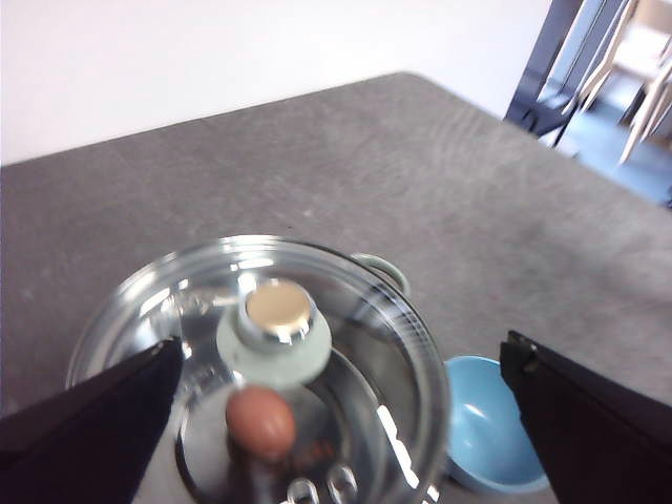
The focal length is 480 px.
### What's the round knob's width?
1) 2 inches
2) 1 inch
1

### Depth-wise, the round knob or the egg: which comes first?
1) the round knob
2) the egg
1

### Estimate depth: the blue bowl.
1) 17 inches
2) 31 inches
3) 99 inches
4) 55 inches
1

